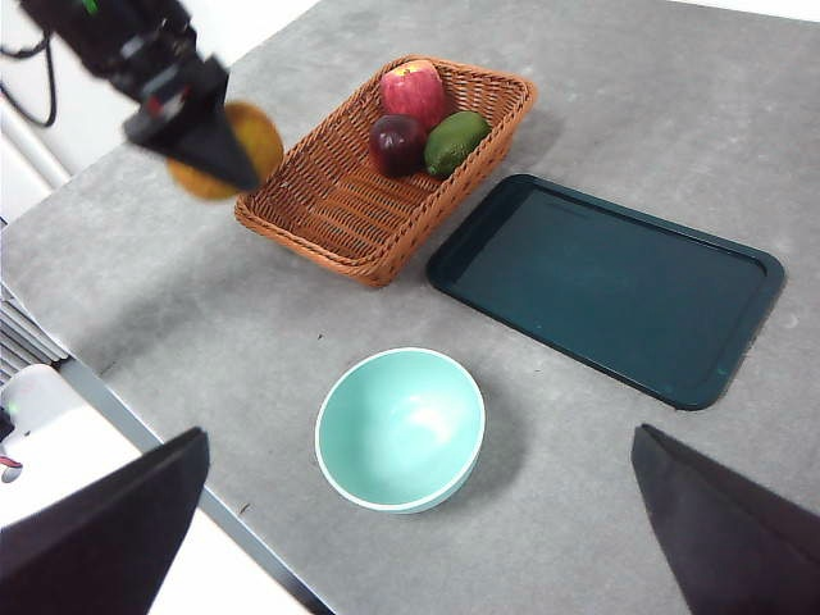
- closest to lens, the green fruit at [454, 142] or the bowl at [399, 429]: bowl
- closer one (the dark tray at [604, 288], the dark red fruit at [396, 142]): dark tray
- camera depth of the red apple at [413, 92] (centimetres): 60.0
